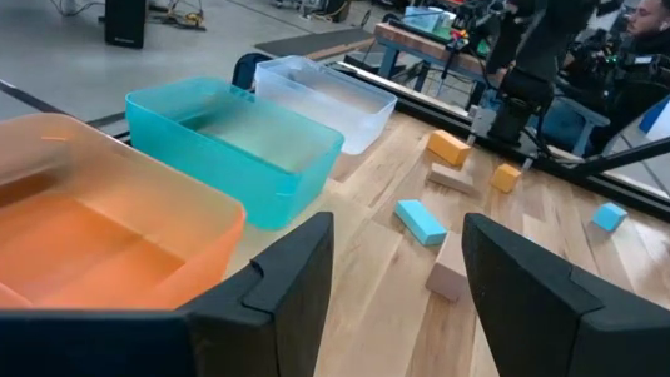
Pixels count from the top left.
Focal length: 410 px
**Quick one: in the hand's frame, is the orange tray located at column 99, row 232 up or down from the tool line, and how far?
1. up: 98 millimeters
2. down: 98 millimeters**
2. down: 98 millimeters

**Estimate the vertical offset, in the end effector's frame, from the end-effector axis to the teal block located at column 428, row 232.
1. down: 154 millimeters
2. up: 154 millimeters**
1. down: 154 millimeters

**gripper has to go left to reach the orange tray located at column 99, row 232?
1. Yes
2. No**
1. Yes

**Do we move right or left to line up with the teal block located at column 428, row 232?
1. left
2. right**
2. right

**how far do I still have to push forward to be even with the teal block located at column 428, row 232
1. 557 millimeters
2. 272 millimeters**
2. 272 millimeters

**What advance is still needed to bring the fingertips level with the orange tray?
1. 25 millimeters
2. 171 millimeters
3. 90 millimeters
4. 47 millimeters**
2. 171 millimeters

